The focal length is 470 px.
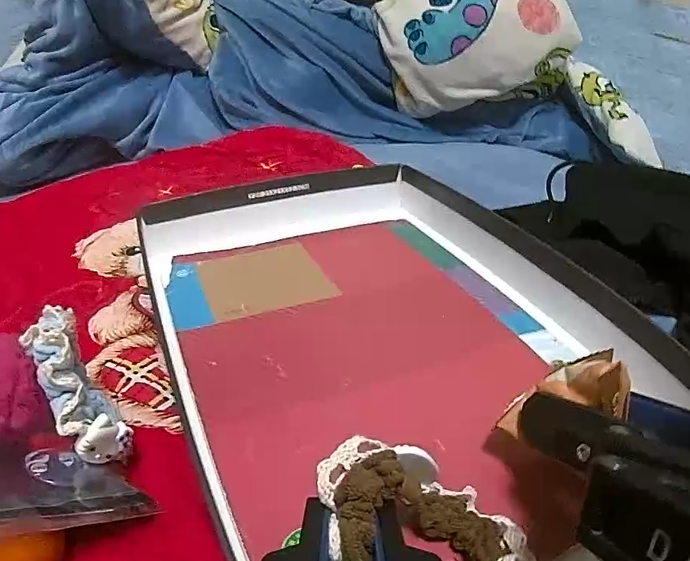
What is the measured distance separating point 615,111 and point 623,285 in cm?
54.3

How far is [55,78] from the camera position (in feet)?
1.880

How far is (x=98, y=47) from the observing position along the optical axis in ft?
1.956

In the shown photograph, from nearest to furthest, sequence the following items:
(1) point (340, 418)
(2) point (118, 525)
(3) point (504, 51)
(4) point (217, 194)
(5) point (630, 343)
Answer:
(2) point (118, 525) → (1) point (340, 418) → (5) point (630, 343) → (4) point (217, 194) → (3) point (504, 51)

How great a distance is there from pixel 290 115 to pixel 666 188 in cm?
52.5

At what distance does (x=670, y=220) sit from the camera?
0.341 m

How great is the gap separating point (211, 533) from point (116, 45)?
2.420 ft

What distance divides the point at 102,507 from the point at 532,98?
876 mm

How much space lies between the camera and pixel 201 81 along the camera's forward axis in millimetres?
683

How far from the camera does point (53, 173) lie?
58.8 centimetres

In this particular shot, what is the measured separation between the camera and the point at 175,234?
30.6cm

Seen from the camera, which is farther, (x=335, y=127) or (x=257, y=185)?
(x=335, y=127)

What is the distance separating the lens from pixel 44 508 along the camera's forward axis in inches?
4.14

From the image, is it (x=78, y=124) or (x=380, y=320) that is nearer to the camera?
(x=380, y=320)

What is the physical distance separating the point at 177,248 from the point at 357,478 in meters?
0.237

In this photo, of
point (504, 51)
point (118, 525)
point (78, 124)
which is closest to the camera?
point (118, 525)

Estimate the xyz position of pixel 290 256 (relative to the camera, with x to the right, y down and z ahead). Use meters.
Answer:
(-0.035, -0.016, 0.299)

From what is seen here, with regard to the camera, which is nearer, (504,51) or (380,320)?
(380,320)

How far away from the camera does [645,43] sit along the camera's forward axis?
0.693m

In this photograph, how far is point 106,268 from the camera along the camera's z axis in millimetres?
310

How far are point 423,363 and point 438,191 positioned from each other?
174 millimetres

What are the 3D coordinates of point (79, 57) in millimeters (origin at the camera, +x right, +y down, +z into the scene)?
(-394, -368, 580)

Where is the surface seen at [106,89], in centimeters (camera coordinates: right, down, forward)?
(-36.1, -31.9, 62.2)
